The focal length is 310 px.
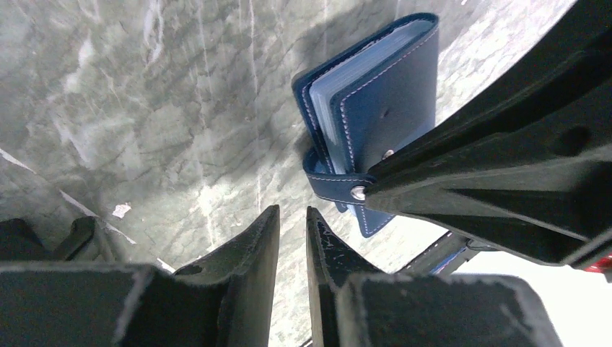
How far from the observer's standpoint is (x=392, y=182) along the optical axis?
13.3 cm

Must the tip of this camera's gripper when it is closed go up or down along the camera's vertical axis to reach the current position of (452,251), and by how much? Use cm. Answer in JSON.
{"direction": "down", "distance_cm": 7.7}

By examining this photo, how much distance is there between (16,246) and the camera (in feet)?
0.36

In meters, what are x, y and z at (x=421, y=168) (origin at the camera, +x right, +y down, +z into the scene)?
(0.046, -0.003, 0.124)

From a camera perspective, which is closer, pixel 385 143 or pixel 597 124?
pixel 597 124

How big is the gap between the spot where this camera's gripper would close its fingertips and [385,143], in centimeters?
5.7

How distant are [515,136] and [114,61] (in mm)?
133

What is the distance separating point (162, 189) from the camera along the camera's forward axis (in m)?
0.14

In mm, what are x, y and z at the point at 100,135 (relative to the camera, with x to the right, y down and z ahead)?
(-76, -15, 114)

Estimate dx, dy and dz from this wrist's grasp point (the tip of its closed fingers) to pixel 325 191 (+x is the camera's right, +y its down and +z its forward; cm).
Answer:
(1.6, -0.9, 1.3)

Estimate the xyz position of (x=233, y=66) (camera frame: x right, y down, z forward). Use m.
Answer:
(-0.029, -0.044, 0.125)

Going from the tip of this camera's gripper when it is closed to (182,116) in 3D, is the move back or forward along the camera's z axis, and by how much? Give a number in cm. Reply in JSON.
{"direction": "back", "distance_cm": 2.4}

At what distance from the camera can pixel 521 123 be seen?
4.11 inches

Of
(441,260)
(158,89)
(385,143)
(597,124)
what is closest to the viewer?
(597,124)

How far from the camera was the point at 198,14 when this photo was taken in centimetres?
10.8

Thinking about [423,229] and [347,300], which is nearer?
[347,300]

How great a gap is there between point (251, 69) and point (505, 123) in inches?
3.86

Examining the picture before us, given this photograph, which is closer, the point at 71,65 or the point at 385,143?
the point at 71,65

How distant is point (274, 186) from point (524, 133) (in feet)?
0.39

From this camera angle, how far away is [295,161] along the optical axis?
0.562ft

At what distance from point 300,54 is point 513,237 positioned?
0.12 m

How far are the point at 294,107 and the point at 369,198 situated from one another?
56 mm

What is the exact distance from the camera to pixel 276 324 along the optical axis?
0.874 ft

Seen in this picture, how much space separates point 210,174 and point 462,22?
0.16 metres

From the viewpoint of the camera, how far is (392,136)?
0.15 meters

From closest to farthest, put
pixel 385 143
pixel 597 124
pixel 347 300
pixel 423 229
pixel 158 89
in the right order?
1. pixel 347 300
2. pixel 597 124
3. pixel 158 89
4. pixel 385 143
5. pixel 423 229

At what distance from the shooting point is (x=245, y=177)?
6.29 inches
